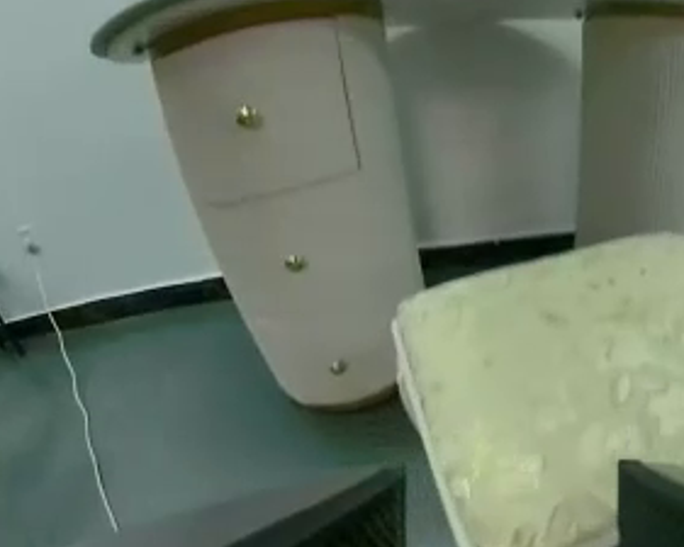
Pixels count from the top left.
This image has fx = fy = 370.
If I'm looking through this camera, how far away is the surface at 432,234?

It's 1.132 m away.

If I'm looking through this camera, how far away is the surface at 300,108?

It's 0.511 m away.

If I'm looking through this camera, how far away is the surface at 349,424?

It's 0.786 m away.

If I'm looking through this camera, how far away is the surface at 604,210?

It's 0.621 m away.

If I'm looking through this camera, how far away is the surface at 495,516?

It's 0.144 m away.

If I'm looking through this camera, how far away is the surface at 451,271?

It's 1.140 m away.

